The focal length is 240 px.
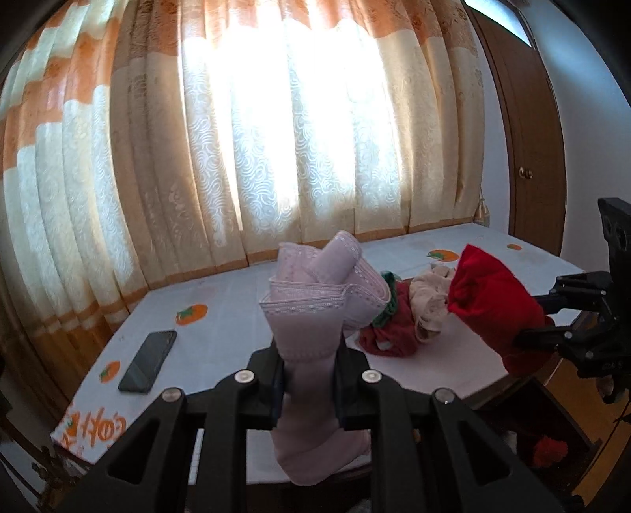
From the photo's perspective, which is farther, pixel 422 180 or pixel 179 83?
pixel 422 180

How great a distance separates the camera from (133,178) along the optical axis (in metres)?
0.443

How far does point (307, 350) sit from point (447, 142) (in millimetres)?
739

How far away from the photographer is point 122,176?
0.428 m

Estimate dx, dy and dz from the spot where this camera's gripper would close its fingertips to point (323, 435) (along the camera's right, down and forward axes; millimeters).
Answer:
(7, 43, -38)

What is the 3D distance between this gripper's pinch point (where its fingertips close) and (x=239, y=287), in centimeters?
41.1

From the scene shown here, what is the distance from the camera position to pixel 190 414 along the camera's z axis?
0.062m

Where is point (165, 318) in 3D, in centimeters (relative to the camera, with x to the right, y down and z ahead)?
(-29.6, 10.3, 42.6)

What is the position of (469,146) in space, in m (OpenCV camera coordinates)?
(0.505, -0.383, 0.562)

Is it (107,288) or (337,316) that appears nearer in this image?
(337,316)

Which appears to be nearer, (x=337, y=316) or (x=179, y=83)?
(x=337, y=316)

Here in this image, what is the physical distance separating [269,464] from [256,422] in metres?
0.157

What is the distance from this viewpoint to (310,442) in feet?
0.306

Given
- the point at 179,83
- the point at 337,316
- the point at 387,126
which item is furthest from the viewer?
the point at 387,126

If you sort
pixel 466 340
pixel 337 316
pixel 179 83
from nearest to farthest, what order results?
pixel 337 316, pixel 466 340, pixel 179 83

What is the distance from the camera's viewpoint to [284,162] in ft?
1.728

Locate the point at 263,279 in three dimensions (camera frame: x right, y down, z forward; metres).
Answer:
(-0.103, 0.027, 0.530)

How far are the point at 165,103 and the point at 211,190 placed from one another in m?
0.256

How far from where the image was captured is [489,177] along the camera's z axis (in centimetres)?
73.1

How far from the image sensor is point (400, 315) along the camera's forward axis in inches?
10.86

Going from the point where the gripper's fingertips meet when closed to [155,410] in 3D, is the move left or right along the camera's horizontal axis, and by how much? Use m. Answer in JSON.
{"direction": "left", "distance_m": 0.048}

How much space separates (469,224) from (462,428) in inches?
32.13

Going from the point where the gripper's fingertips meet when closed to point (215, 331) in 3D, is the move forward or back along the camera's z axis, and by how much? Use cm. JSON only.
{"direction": "forward", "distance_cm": 24.0}

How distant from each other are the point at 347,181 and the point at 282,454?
588 millimetres

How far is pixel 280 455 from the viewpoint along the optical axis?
0.319 ft

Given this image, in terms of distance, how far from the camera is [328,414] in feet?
0.298

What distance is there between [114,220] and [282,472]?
64.5cm
